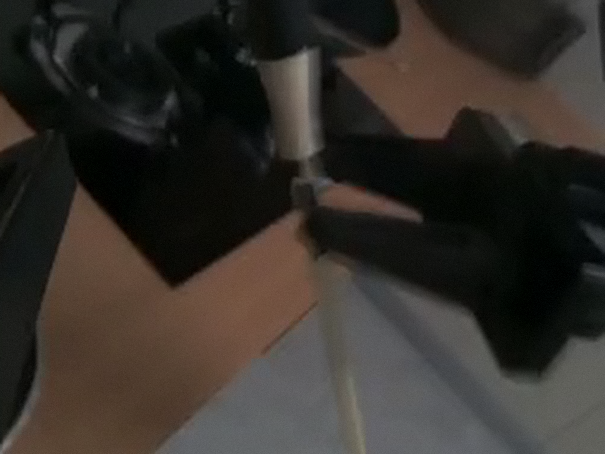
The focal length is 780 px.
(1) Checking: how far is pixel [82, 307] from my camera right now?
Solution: Pixel [82, 307] sits about 61.4 cm away.
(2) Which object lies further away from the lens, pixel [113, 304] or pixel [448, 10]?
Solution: Pixel [448, 10] is further away.
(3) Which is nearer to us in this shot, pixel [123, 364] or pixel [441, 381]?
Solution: Should be pixel [123, 364].
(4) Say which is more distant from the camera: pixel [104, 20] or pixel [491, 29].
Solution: Pixel [491, 29], I'd say.
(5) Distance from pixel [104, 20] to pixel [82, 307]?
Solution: It's about 41.9 cm.
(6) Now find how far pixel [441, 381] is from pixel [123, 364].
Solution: 199.9 cm
